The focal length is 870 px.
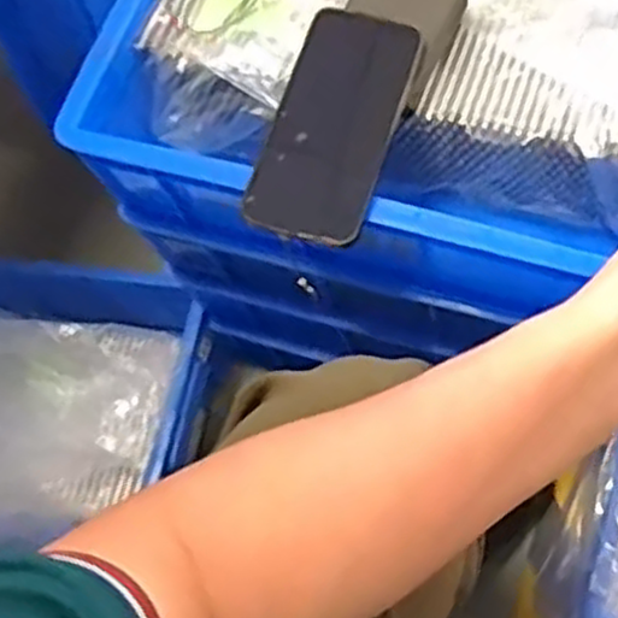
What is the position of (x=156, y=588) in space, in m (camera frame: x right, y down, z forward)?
(-0.054, 0.104, 0.337)

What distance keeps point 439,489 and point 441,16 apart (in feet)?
1.177

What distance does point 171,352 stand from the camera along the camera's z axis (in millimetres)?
875

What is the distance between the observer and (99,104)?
2.076 ft

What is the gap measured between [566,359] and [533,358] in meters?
0.014

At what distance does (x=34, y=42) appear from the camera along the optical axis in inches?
34.15

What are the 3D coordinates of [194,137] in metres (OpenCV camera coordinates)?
(-0.079, -0.125, 0.658)

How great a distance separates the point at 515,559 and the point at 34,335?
0.503 m

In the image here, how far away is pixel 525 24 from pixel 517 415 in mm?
362

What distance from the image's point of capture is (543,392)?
1.133ft

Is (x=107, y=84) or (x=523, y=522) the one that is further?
(x=523, y=522)

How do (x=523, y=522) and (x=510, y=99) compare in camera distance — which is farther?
(x=523, y=522)

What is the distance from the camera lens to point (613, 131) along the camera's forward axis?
546mm

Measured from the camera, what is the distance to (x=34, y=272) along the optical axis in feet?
3.033

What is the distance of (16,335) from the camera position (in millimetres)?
861

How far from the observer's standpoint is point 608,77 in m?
0.562

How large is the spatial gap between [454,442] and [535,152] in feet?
0.983

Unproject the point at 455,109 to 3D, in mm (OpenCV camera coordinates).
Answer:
(103, -138, 589)

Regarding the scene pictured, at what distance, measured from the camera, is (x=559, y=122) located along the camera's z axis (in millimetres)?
564

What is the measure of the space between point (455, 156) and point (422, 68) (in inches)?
2.73
